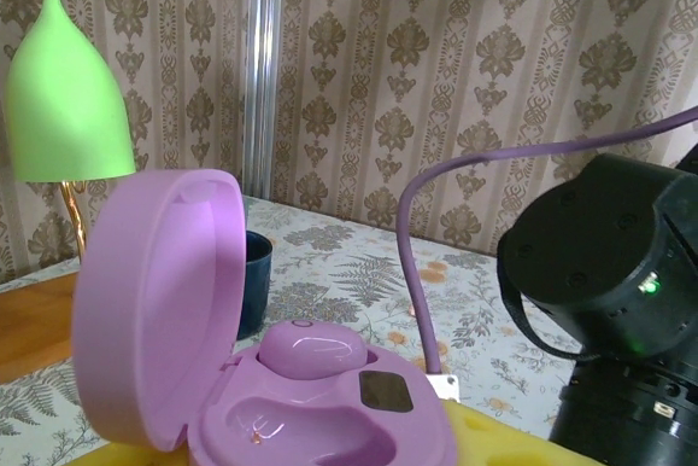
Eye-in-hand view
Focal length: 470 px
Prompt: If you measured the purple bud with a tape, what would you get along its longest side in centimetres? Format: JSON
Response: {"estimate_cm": 2.1}

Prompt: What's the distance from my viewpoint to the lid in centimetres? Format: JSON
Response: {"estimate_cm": 7.1}

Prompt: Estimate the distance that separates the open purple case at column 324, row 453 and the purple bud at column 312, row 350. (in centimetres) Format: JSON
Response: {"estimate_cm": 2.1}

